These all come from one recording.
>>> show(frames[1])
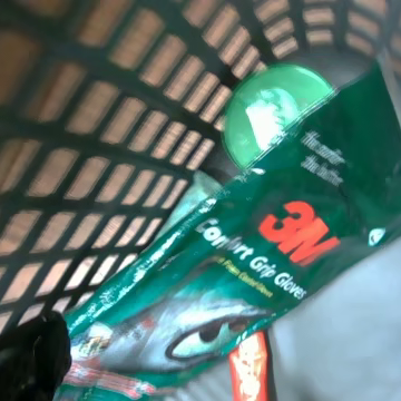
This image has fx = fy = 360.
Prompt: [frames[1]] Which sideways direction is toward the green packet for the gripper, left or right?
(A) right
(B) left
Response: A

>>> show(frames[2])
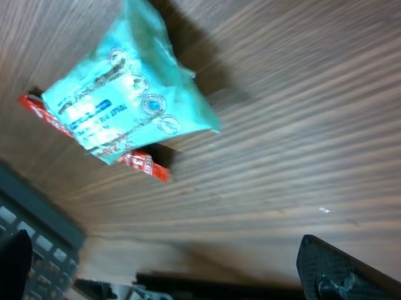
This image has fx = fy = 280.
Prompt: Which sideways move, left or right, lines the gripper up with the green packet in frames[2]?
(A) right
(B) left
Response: B

